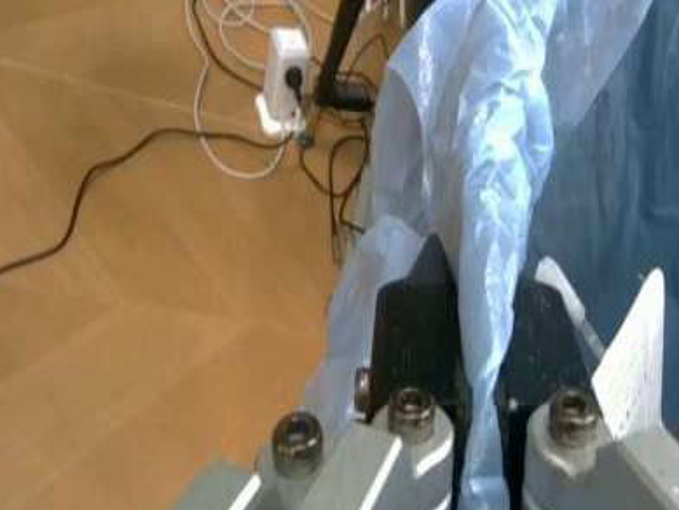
what depth is the spot at pixel (198, 268) at 41.3 inches
what depth is the spot at pixel (285, 60) at 46.2 inches
what depth is the spot at pixel (51, 72) at 47.2 inches
